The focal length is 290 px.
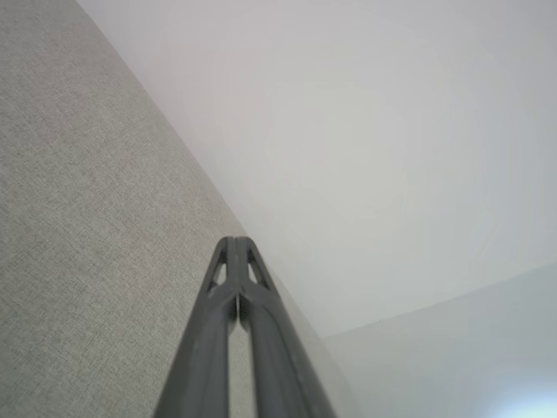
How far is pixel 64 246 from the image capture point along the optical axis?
172 millimetres

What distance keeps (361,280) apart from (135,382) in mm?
685

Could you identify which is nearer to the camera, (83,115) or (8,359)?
(8,359)

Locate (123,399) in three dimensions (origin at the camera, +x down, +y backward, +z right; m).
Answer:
(0.118, -0.171, -0.095)

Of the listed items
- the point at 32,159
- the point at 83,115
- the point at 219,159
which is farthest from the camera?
the point at 219,159

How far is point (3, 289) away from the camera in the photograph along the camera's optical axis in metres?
0.134

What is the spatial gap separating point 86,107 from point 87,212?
11.7 centimetres

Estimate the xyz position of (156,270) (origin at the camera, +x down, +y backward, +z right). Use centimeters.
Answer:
(5.1, -23.5, -10.1)

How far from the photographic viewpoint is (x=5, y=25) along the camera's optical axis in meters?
0.205

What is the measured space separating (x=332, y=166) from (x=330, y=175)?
0.84 inches

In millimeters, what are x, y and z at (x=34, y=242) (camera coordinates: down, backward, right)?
(21, -157, -144)

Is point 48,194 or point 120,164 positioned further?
point 120,164

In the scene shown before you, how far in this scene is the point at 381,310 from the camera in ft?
2.776

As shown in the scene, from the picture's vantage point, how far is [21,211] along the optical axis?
0.156 meters

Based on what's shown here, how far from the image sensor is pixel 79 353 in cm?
15.7

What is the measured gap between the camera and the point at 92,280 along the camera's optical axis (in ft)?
0.594

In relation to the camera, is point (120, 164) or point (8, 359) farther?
point (120, 164)

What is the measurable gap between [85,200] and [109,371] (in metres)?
0.118

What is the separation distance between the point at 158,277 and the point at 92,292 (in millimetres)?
61

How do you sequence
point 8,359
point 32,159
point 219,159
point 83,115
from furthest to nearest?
1. point 219,159
2. point 83,115
3. point 32,159
4. point 8,359

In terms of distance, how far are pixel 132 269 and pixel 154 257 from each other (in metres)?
0.028

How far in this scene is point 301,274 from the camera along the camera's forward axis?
0.783 meters

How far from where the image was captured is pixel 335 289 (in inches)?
31.89
